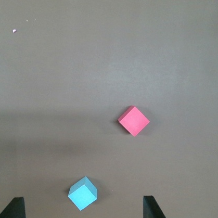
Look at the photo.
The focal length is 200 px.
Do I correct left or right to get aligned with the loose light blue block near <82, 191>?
left

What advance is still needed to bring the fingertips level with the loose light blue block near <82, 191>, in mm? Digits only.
389

